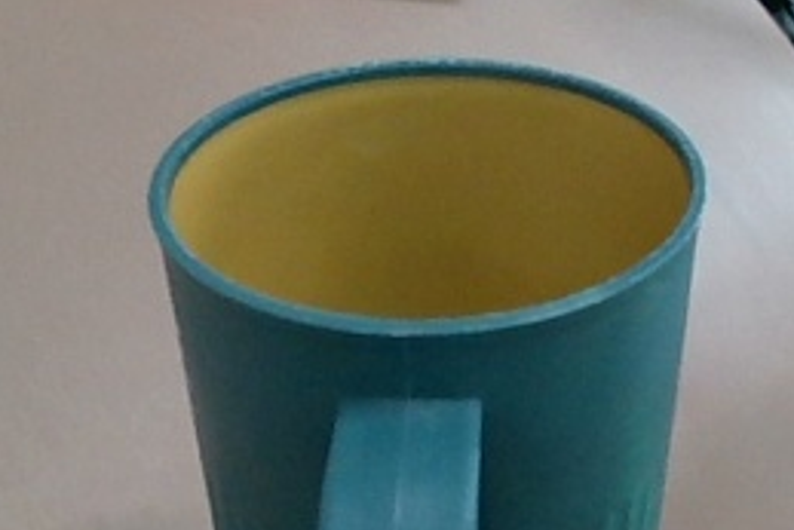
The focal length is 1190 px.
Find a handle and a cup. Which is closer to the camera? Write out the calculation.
Handle: at (403, 467), depth: about 13.6 cm
Cup: at (430, 258), depth: about 21.1 cm
Depths: 13.6 < 21.1
Closer: handle
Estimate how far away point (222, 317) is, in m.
0.148
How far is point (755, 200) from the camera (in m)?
0.924
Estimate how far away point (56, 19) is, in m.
0.382
